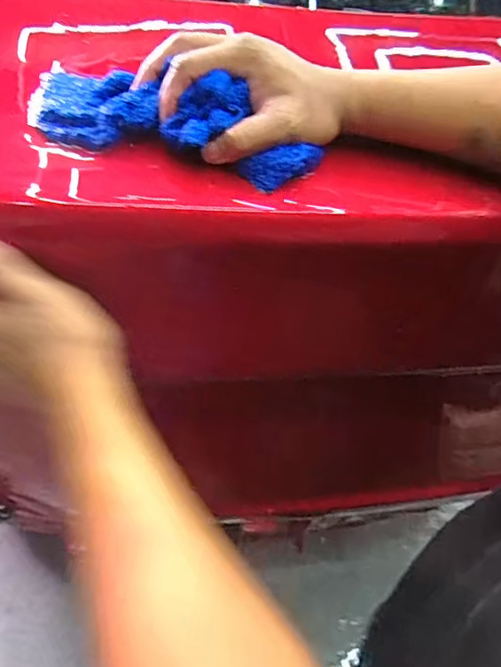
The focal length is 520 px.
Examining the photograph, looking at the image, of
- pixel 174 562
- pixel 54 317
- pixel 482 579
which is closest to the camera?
pixel 174 562

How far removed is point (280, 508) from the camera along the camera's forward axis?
26.77 inches

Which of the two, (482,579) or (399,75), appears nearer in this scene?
(399,75)

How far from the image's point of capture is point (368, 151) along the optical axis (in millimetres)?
400

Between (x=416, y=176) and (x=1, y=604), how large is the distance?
119.2 centimetres

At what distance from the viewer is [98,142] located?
35.3 cm

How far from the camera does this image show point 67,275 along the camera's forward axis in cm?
37.6

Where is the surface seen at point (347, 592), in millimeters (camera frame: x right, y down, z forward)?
(202, 550, 1339)

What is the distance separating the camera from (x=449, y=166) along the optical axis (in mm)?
401

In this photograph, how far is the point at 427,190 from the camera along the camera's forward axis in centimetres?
40.6

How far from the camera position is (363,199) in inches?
16.20

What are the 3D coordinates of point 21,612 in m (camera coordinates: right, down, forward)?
(-0.477, 0.550, 1.150)

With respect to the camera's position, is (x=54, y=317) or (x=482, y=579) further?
(x=482, y=579)

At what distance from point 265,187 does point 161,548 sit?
0.229 m

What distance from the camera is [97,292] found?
38.9 centimetres

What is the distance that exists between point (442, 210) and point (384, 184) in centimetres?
4.8

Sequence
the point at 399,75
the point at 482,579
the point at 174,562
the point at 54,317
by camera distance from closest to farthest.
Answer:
the point at 174,562
the point at 54,317
the point at 399,75
the point at 482,579

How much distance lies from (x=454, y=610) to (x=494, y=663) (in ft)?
0.287

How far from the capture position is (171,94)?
345mm

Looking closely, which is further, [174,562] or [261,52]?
[261,52]

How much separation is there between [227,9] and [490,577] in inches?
22.48

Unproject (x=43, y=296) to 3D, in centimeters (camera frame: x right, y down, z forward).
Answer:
(-13.6, -2.7, 33.0)

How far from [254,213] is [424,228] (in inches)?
5.07
